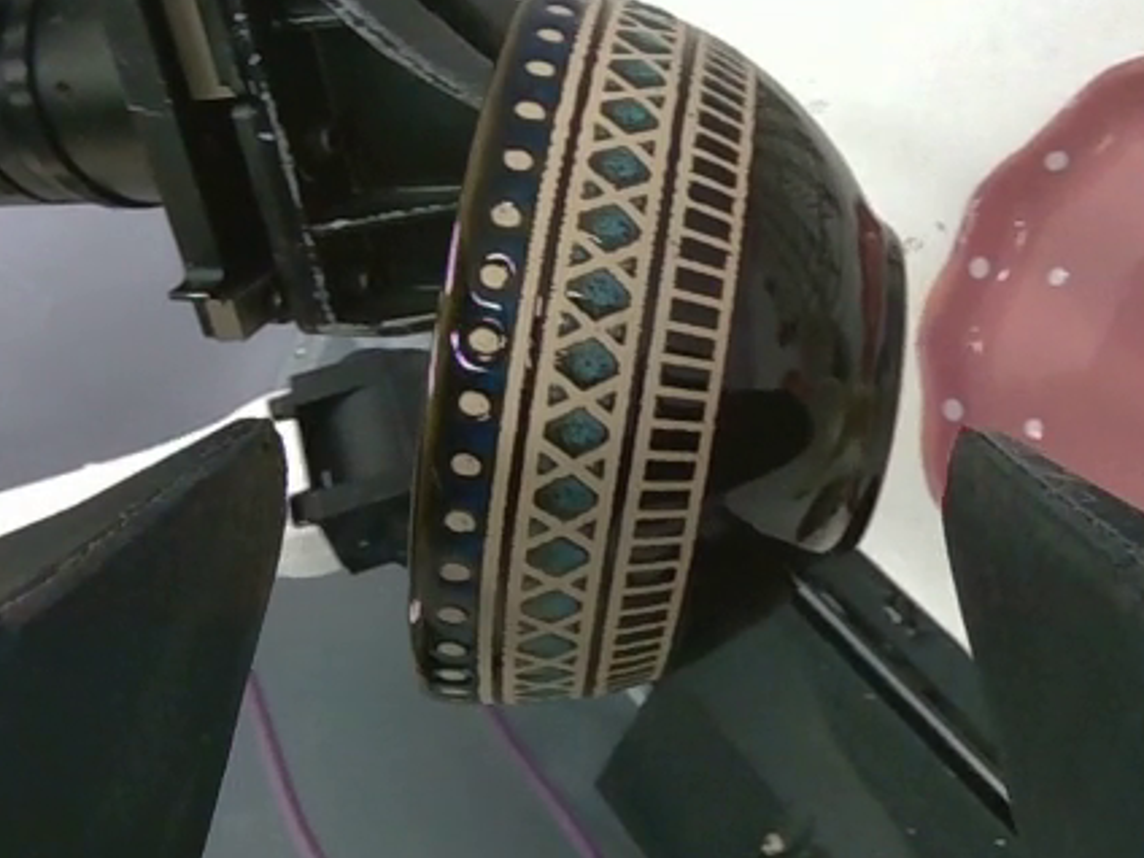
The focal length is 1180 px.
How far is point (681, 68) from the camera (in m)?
0.155
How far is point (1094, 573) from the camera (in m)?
0.101
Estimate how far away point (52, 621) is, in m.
0.088
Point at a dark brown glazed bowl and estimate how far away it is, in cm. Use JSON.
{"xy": [673, 317], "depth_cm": 14.0}
